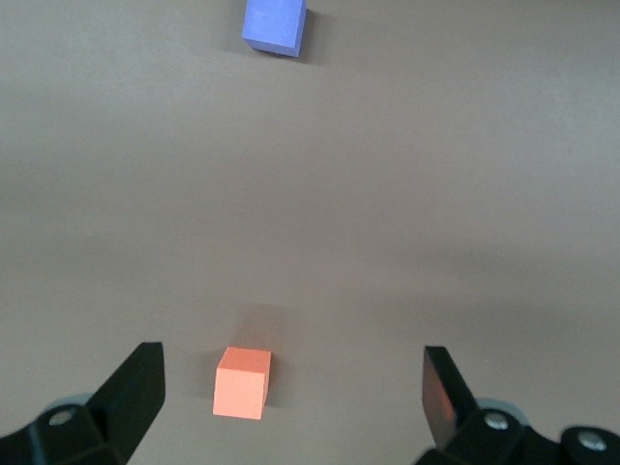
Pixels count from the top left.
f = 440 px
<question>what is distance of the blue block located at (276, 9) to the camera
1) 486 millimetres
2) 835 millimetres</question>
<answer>1) 486 millimetres</answer>
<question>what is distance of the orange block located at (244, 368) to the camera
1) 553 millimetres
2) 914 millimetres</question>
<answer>1) 553 millimetres</answer>
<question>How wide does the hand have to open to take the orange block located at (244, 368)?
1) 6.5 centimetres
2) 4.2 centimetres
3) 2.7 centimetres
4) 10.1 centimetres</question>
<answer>1) 6.5 centimetres</answer>
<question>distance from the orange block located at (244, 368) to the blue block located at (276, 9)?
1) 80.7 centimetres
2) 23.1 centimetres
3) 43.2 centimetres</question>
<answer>3) 43.2 centimetres</answer>
